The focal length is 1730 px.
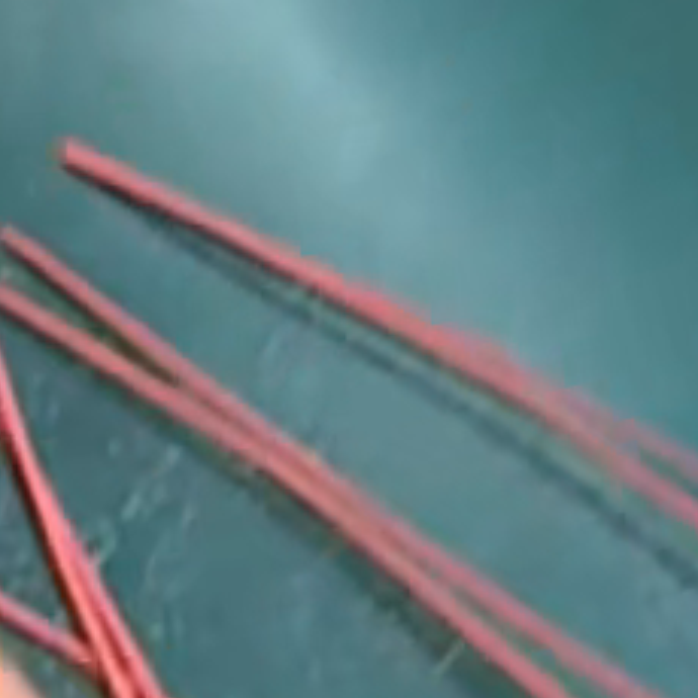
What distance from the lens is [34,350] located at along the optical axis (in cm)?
23.0

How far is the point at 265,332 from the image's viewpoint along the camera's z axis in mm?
231

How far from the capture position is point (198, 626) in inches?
8.00

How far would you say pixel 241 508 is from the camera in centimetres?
21.4

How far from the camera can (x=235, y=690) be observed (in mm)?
198

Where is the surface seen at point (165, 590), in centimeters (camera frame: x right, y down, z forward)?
(-2.1, 2.8, 20.6)

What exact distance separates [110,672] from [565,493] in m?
0.058

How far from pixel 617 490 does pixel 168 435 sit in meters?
0.057

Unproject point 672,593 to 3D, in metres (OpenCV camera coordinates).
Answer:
(0.038, 0.029, 0.206)

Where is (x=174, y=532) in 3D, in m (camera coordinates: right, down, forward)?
(-0.021, 0.022, 0.211)

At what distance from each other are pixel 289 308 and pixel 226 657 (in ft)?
0.168

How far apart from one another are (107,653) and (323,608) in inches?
0.98

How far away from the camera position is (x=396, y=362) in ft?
0.742

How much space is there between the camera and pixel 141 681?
19.7cm

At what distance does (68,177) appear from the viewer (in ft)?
0.805

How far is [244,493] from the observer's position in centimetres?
21.6

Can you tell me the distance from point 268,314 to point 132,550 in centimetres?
3.9
